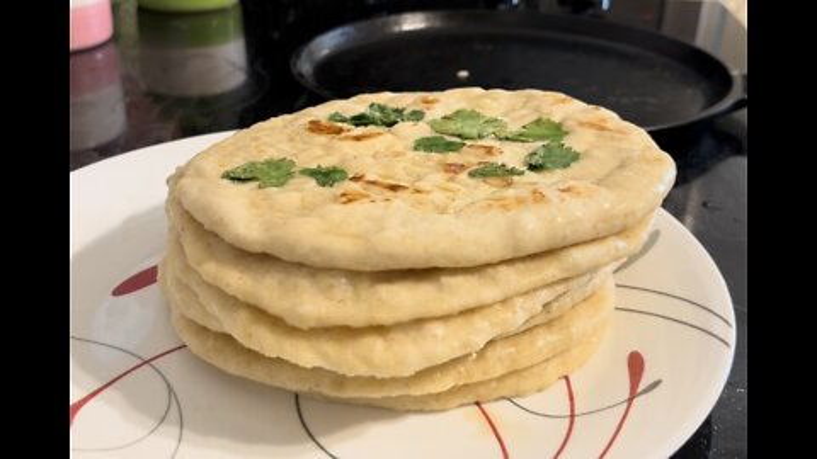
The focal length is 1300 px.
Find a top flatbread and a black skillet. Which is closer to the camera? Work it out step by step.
Top flatbread: pixel (428, 184), depth ≈ 46.8 cm
Black skillet: pixel (526, 62), depth ≈ 83.7 cm
Depths: 46.8 < 83.7
Closer to the camera: top flatbread
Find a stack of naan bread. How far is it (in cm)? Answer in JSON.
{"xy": [411, 247], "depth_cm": 42.5}
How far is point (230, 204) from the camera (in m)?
0.451
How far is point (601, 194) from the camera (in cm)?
45.6
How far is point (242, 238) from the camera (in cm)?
43.7
